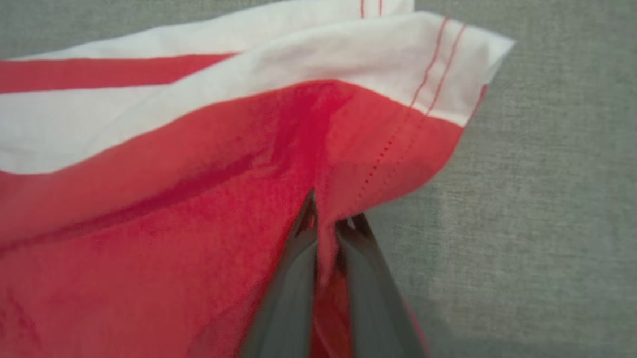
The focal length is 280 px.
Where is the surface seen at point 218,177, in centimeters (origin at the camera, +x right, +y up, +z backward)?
(-3.6, 0.0, -10.1)

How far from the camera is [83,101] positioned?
0.364 ft

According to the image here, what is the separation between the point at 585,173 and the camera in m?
0.09

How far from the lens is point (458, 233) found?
0.313 feet

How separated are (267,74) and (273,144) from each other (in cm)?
2.4

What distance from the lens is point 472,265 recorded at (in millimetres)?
94

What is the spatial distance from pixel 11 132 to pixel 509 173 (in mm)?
197

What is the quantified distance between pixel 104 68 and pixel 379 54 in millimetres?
109

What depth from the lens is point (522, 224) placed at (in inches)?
3.68

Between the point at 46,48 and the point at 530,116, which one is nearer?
the point at 530,116

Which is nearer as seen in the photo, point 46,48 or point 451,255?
point 451,255

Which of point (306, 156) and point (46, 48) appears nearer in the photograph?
point (306, 156)

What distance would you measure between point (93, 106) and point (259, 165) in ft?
0.24

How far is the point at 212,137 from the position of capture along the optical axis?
0.10 metres

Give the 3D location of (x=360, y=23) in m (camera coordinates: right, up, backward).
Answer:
(0.014, 0.051, -0.089)

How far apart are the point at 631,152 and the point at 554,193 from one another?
31 millimetres

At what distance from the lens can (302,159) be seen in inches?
3.90

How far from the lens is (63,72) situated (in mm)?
113

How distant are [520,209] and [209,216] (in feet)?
0.35

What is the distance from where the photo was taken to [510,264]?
0.09 meters

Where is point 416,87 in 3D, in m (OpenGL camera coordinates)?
(0.032, 0.030, -0.092)
